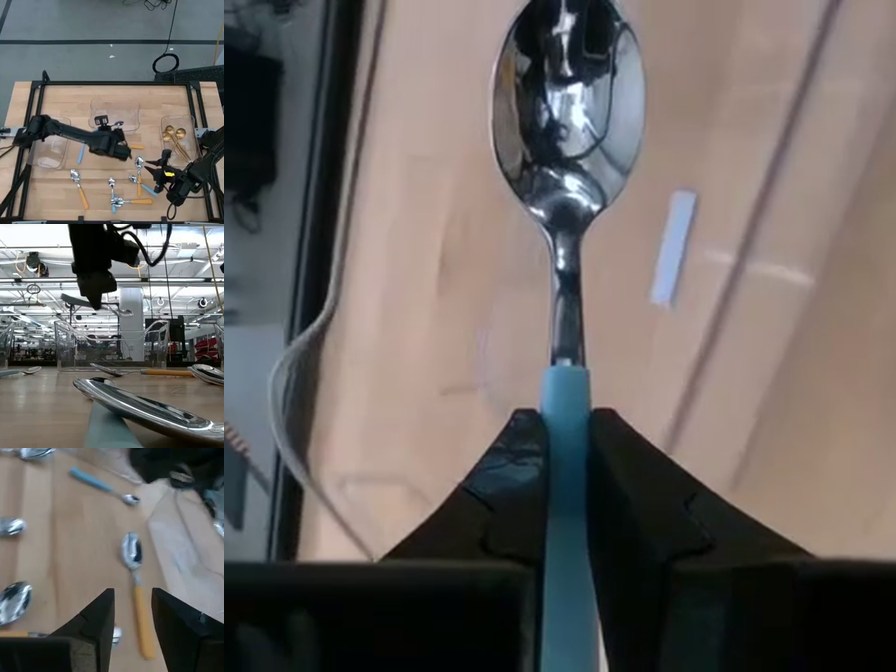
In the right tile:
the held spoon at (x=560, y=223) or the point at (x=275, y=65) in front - the held spoon at (x=560, y=223)
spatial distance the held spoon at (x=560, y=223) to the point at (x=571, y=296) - 14 mm
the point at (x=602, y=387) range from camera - 260 mm
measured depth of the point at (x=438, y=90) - 320 mm
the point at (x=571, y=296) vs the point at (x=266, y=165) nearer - the point at (x=571, y=296)
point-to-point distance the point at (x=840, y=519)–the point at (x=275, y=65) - 2433 mm
